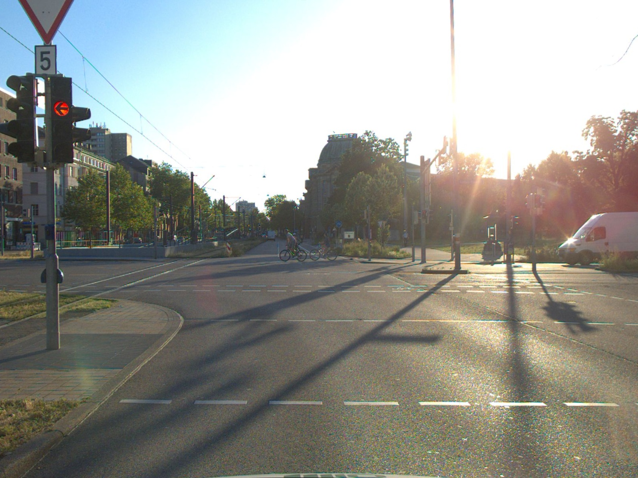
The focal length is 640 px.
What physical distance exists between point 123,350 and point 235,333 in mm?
2108

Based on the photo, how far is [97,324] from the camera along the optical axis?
435 inches

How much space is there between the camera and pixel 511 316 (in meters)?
12.7

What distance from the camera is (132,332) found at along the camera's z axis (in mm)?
10157

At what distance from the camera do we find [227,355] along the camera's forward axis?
8.33 metres

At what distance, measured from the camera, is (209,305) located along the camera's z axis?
1417cm

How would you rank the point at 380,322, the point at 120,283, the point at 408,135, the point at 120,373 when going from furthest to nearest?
the point at 408,135, the point at 120,283, the point at 380,322, the point at 120,373

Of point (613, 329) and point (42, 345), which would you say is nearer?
point (42, 345)

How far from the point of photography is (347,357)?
838 cm

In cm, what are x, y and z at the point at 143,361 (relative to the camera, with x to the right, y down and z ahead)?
(-213, 142, 778)

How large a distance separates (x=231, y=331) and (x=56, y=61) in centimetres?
472

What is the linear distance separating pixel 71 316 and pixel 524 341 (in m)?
8.24

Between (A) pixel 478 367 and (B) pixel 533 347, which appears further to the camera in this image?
(B) pixel 533 347

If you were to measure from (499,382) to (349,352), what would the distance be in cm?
242

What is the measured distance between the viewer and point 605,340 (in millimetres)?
9883

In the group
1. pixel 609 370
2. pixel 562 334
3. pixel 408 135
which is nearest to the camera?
pixel 609 370

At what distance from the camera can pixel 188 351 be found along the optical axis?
8.63 m

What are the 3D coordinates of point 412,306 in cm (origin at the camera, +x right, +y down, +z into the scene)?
(208, 141, 1432)

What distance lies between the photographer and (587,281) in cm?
2189

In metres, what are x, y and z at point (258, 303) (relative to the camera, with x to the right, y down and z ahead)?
(-1.38, 1.40, 14.67)

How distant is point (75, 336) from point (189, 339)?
69.7 inches

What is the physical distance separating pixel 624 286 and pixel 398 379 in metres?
16.0

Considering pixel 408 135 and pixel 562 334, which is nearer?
pixel 562 334
